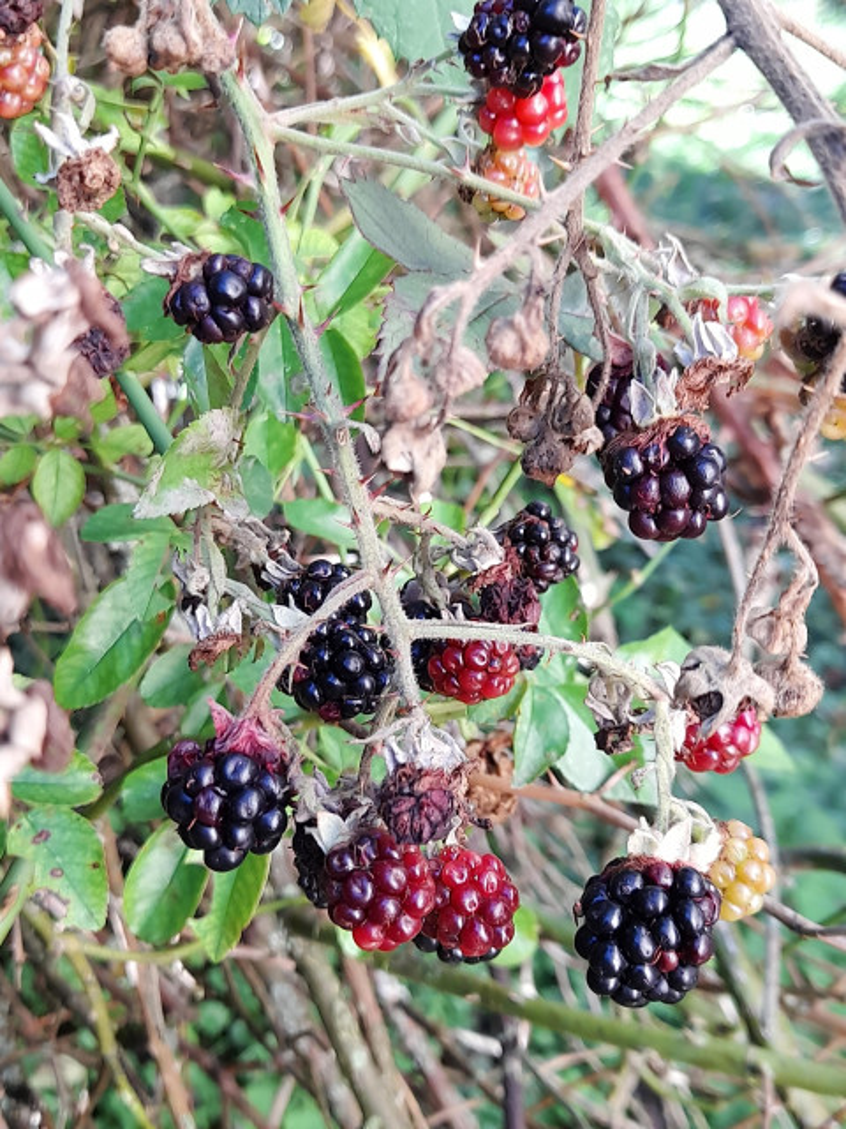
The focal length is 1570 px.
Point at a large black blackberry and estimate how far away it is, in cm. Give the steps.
Pixel: (645, 930)
Endpoints: (615, 1002), (677, 865)
Span in the image = √((677 − 615)² + (1002 − 865)²) = 150 px
Actual span ≈ 2.4 cm
Depth = focal length × actual span ÷ span in the image = 1570 × 2.4 ÷ 150 = 25.1 cm
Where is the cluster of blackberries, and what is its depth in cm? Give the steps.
Pixel: (411, 895)
Endpoints: (295, 863), (513, 923)
Span in the image = √((513 − 295)² + (923 − 863)²) = 226 px
Actual span ≈ 3.6 cm
Depth = focal length × actual span ÷ span in the image = 1570 × 3.6 ÷ 226 = 25.0 cm
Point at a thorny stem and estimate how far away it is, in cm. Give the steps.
Pixel: (316, 373)
Endpoints: (231, 71), (411, 706)
Span in the image = √((411 − 231)² + (706 − 71)²) = 660 px
Actual span ≈ 10.1 cm
Depth = focal length × actual span ÷ span in the image = 1570 × 10.1 ÷ 660 = 24.0 cm
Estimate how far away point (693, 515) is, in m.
0.252
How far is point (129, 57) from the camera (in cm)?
25.3
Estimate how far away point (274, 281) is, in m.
0.255
